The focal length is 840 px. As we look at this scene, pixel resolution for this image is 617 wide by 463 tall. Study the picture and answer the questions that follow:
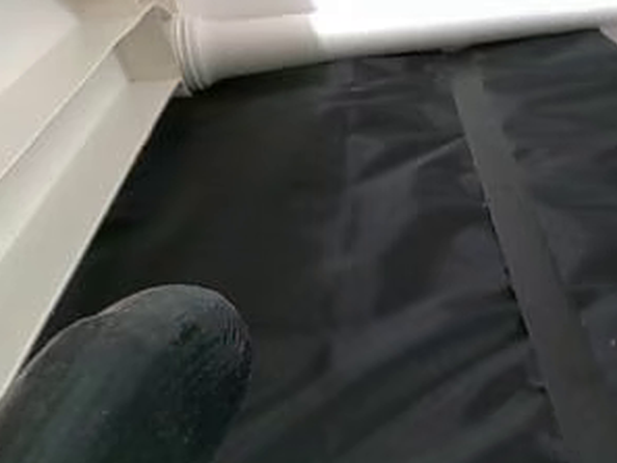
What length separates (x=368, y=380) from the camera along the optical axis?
27.6 centimetres

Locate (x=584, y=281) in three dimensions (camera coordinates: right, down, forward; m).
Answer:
(0.101, 0.018, 0.297)

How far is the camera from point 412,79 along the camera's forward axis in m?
0.499

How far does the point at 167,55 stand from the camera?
1.699 feet

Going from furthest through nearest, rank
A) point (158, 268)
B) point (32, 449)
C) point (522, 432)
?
point (158, 268) → point (522, 432) → point (32, 449)

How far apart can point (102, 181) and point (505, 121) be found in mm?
202

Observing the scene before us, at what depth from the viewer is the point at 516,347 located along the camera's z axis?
0.895 ft

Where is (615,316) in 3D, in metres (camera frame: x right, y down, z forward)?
(0.104, 0.029, 0.274)

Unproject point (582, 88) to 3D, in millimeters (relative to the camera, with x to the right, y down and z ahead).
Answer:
(153, -80, 455)

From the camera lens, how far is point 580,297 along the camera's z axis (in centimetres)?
28.8

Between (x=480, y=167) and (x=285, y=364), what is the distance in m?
0.153

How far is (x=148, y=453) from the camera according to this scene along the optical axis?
0.076m

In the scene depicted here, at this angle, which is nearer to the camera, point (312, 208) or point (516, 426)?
point (516, 426)

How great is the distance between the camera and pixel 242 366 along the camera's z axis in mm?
101

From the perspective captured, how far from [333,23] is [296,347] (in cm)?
29.6

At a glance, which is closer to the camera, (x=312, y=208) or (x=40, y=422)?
(x=40, y=422)

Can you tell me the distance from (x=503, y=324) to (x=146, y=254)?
0.511ft

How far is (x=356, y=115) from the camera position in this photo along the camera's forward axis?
0.466 metres

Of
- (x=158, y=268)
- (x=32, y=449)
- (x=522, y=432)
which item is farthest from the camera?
(x=158, y=268)

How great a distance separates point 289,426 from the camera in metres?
0.264

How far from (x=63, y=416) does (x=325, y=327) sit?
0.242m

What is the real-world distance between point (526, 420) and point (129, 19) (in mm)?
321

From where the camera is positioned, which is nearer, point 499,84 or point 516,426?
point 516,426
